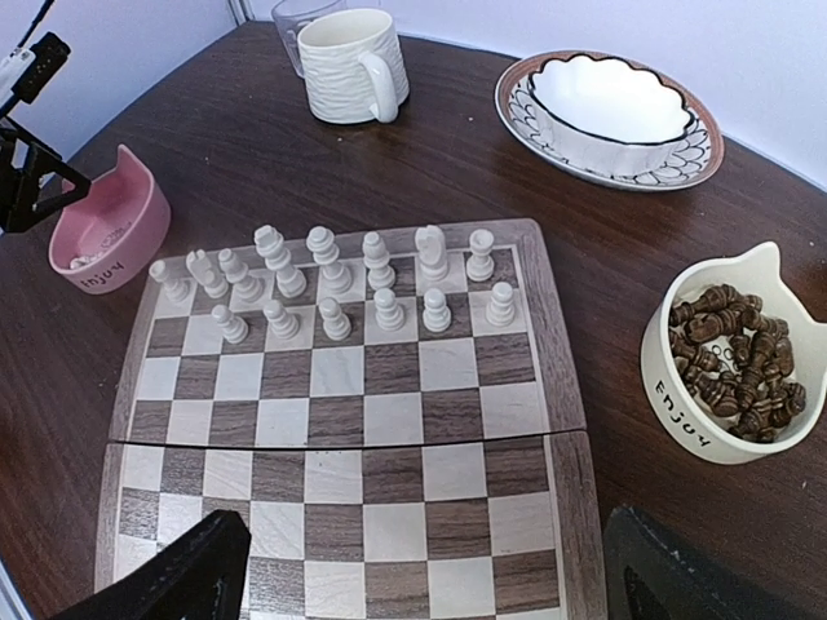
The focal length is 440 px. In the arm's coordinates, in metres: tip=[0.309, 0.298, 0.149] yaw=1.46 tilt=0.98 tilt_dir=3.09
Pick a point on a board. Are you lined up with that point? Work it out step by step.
Board: pixel (385, 464)
Where the gripper would land if it went straight down: (450, 548)
Gap right in the picture ≈ -0.031 m
Gap up in the picture ≈ 0.044 m
Picture right, in the arm's axes = (cos(yaw), sin(yaw)) = (cos(1.46), sin(1.46)) = (0.111, 0.994)
Picture up, in the arm's axes = (-sin(yaw), cos(yaw)) = (-0.994, 0.111)
Move = gap right × picture right + gap up × picture up = -0.031 × (0.111, 0.994) + 0.044 × (-0.994, 0.111) = (-0.047, -0.026) m
New position = tip + move = (0.309, 0.298) + (-0.047, -0.026) = (0.262, 0.272) m
Length of the move = √((-0.047)² + (-0.026)²) = 0.054 m
Lined up (within 0.02 m)? 0.054 ≥ 0.02, so no
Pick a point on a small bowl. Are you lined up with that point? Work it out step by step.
Small bowl: pixel (753, 271)
Where the gripper would land if it went straight down: (450, 548)
Gap right in the picture ≈ 0.209 m
Gap up in the picture ≈ 0.137 m
Picture right, in the arm's axes = (cos(yaw), sin(yaw)) = (cos(1.46), sin(1.46)) = (0.111, 0.994)
Picture up, in the arm's axes = (-sin(yaw), cos(yaw)) = (-0.994, 0.111)
Move = gap right × picture right + gap up × picture up = 0.209 × (0.111, 0.994) + 0.137 × (-0.994, 0.111) = (-0.113, 0.223) m
New position = tip + move = (0.309, 0.298) + (-0.113, 0.223) = (0.196, 0.521) m
Length of the move = √((-0.113)² + 0.223²) = 0.250 m
Lined up (within 0.02 m)? 0.250 ≥ 0.02, so no
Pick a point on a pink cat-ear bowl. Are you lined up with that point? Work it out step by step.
Pink cat-ear bowl: pixel (113, 229)
Where the gripper would land if it went straight down: (450, 548)
Gap right in the picture ≈ -0.310 m
Gap up in the picture ≈ 0.249 m
Picture right, in the arm's axes = (cos(yaw), sin(yaw)) = (cos(1.46), sin(1.46)) = (0.111, 0.994)
Picture up, in the arm's axes = (-sin(yaw), cos(yaw)) = (-0.994, 0.111)
Move = gap right × picture right + gap up × picture up = -0.310 × (0.111, 0.994) + 0.249 × (-0.994, 0.111) = (-0.282, -0.281) m
New position = tip + move = (0.309, 0.298) + (-0.282, -0.281) = (0.027, 0.017) m
Length of the move = √((-0.282)² + (-0.281)²) = 0.398 m
Lined up (within 0.02 m)? 0.398 ≥ 0.02, so no
